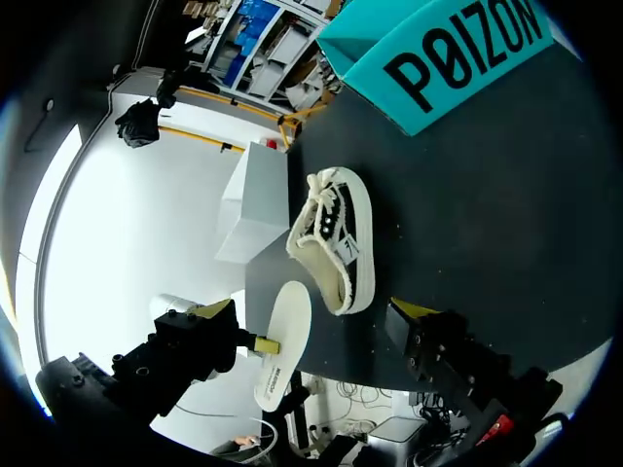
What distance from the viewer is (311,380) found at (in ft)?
4.424

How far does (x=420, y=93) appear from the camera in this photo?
19.9cm

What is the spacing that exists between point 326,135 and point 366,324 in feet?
1.456

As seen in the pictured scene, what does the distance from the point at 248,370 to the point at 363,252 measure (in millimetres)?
1614

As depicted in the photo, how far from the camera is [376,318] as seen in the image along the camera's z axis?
0.920ft

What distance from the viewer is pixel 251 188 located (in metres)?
0.532

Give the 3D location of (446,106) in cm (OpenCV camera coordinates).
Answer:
(19.4, -18.1, 21.0)

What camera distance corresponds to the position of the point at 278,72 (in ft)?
5.395

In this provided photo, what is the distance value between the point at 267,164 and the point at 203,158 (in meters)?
1.502

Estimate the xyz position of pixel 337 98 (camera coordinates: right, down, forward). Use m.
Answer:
(0.067, -0.365, 0.480)

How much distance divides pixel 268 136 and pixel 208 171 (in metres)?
0.877

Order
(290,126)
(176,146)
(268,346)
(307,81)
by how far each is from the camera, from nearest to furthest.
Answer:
(268,346) → (176,146) → (307,81) → (290,126)

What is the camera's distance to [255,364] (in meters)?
1.381

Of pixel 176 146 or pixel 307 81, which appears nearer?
pixel 176 146

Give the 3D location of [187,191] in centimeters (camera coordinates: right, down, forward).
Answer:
(-109.6, -35.1, 153.7)

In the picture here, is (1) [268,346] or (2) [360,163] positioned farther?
(2) [360,163]

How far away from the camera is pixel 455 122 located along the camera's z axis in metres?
0.212

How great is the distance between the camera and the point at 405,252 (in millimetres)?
265

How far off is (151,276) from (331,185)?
1588 millimetres

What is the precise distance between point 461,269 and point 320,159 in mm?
408

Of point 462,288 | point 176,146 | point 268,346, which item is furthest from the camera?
point 176,146

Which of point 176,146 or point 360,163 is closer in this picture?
point 360,163

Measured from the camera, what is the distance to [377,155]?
33.9cm
